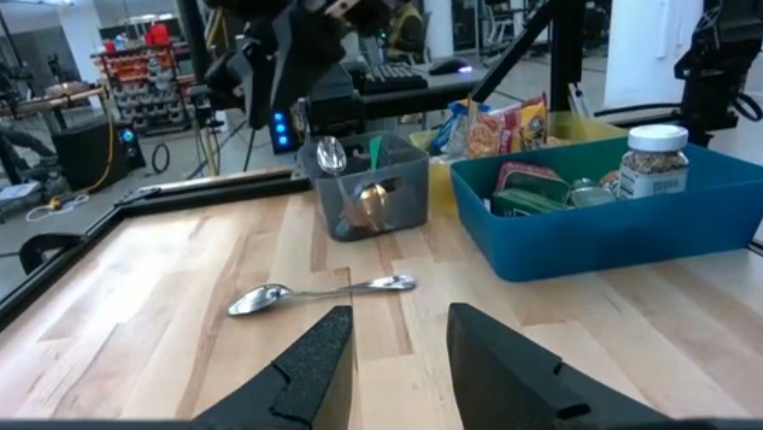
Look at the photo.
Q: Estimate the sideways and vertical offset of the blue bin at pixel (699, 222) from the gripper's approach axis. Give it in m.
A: 0.286 metres right / 0.062 metres down
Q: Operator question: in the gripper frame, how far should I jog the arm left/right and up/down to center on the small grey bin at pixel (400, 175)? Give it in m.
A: 0.036 metres right / 0.050 metres down
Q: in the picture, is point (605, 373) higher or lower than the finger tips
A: lower
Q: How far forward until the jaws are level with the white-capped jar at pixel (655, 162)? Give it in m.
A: 0.304 metres
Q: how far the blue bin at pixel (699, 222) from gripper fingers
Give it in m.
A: 0.407 metres
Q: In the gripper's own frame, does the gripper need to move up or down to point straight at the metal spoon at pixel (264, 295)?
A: down
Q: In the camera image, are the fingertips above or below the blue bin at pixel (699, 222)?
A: below
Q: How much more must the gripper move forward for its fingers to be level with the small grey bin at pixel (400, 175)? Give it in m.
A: 0.421 metres
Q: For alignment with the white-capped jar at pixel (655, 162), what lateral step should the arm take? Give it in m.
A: 0.249 metres right
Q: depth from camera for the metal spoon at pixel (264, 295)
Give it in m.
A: 0.443 metres
